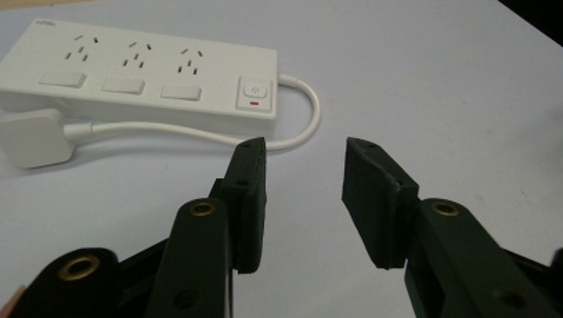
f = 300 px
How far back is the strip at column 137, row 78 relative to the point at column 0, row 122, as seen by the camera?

5.2 cm

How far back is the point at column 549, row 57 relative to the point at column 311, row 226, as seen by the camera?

18.5 cm

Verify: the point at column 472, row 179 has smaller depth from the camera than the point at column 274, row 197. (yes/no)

No

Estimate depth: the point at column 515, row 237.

24.0 cm

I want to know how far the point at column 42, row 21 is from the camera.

26.1 cm

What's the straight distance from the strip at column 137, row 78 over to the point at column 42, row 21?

10.9 cm

